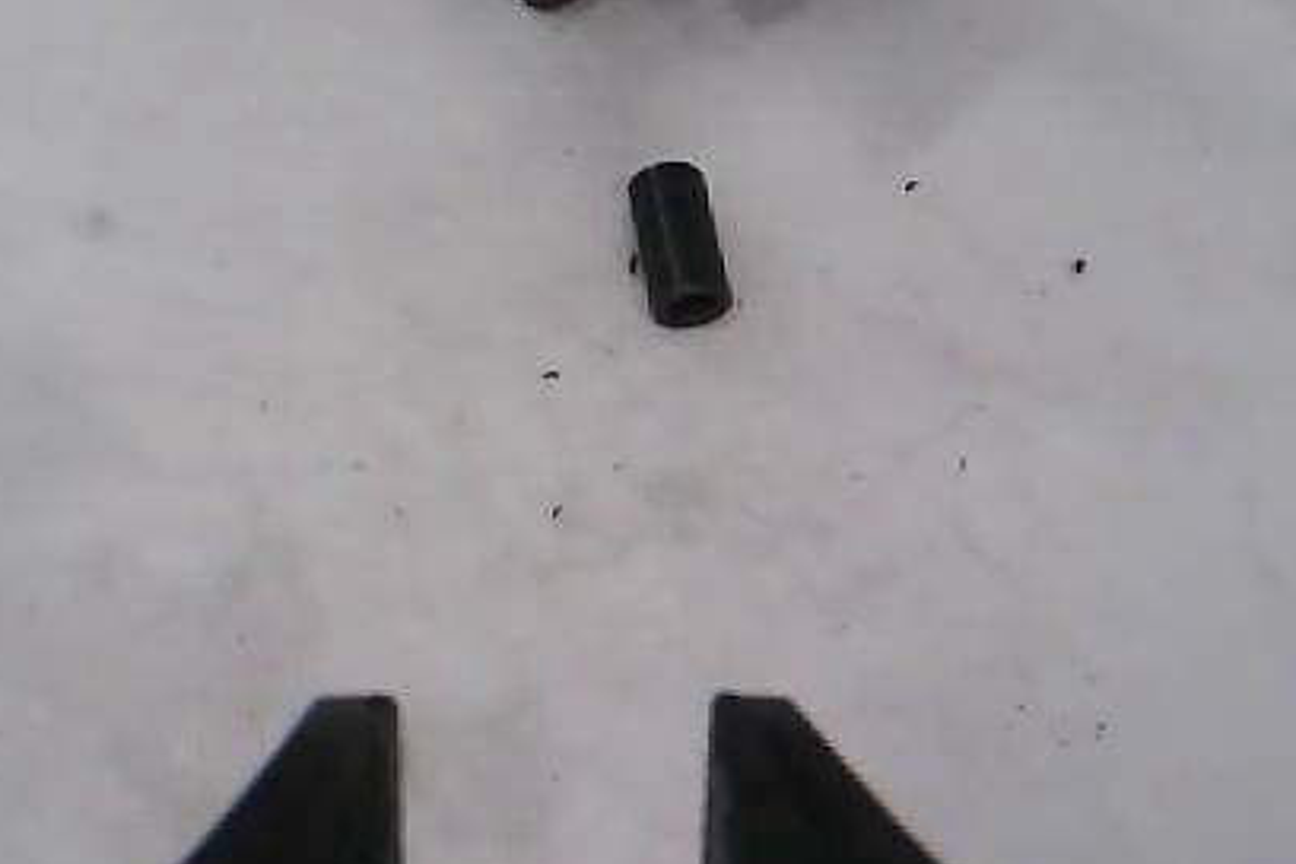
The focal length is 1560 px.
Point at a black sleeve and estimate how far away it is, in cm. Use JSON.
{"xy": [681, 249], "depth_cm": 33.8}
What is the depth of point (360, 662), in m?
0.297
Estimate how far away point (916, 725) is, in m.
0.312
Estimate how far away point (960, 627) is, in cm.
32.4
